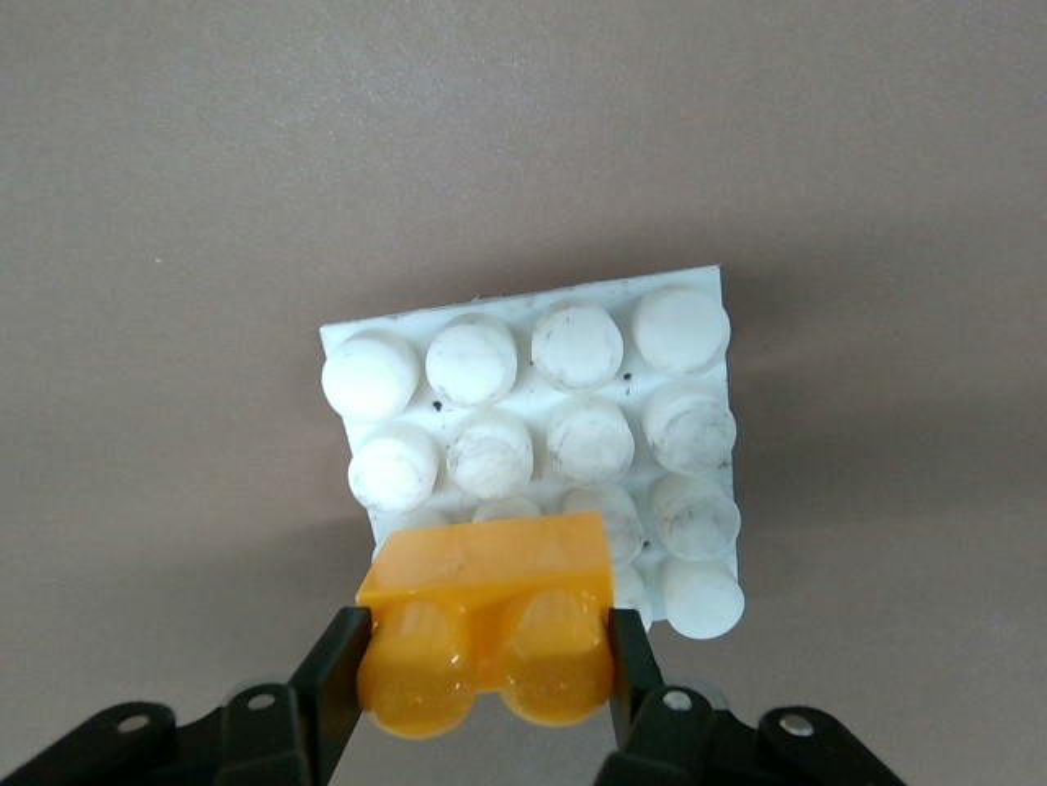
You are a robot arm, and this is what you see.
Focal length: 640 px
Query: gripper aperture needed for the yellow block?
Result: 0.054 m.
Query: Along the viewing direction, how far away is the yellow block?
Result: 0.148 m.
